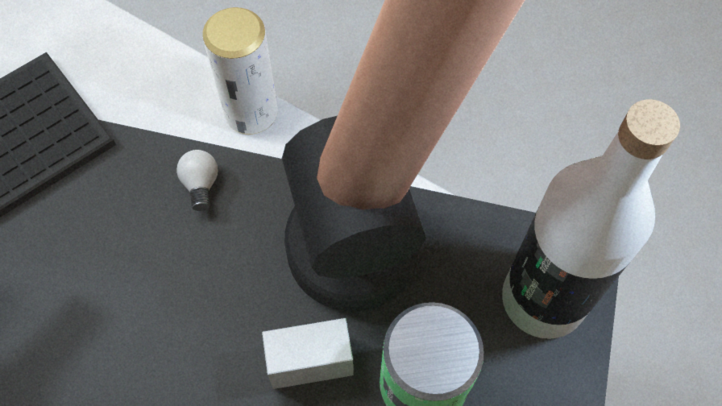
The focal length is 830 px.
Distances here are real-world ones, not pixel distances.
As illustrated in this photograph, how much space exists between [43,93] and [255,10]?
88.1 cm

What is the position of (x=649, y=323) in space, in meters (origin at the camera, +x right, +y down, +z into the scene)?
(0.475, 0.199, 1.374)

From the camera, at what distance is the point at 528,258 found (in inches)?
25.00

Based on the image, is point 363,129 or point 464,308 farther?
point 464,308

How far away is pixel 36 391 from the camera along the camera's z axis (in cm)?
70.4

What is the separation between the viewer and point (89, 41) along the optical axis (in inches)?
33.90

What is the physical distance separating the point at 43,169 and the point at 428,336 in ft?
1.32

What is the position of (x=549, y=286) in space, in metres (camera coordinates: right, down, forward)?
(0.142, 0.063, 0.628)

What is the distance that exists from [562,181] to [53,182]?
48.1 cm

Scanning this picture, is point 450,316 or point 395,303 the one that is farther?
point 395,303

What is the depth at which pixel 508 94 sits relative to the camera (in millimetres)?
1566

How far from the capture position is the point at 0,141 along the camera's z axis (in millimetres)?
789

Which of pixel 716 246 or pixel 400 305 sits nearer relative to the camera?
pixel 400 305

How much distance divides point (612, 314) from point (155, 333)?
0.40 m

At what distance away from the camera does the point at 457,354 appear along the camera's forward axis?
23.91 inches

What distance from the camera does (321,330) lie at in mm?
675

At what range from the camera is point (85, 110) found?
80.8 cm
